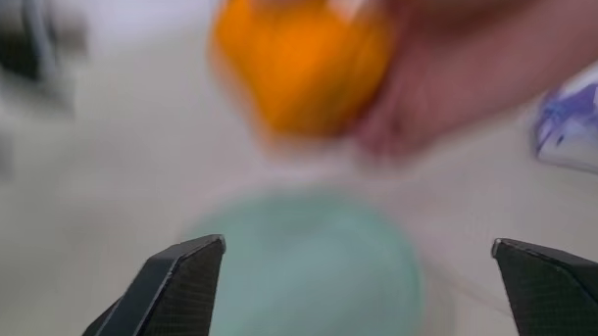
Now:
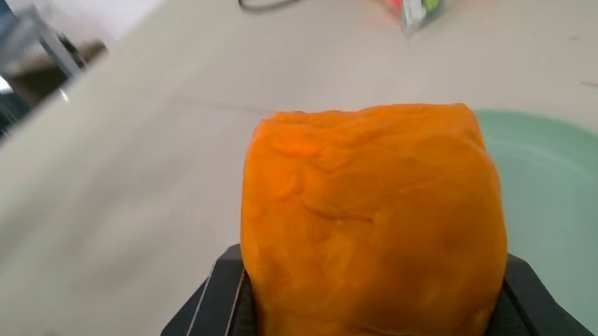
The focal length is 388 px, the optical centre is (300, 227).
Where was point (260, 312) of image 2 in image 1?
moved
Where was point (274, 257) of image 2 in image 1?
moved
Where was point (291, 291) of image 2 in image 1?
moved
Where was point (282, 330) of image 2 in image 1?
moved
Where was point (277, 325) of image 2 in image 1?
moved
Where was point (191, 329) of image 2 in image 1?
on the gripper
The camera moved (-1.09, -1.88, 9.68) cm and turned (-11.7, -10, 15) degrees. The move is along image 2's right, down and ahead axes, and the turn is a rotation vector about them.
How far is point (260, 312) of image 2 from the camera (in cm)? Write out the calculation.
Same point in image 1: it moved, so can't triangulate
Depth ~ 7.3 cm
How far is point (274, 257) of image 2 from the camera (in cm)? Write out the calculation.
Same point in image 1: it moved, so can't triangulate
Depth ~ 7.0 cm
